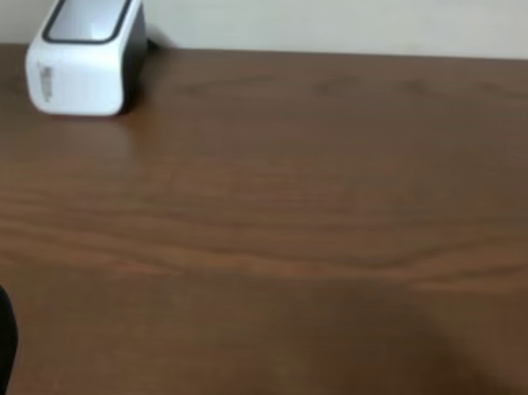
Which way is the white scanner, left or right of the gripper jaws?
left
How far past the fingertips, in the pointing direction, is the white scanner?
0.374 metres
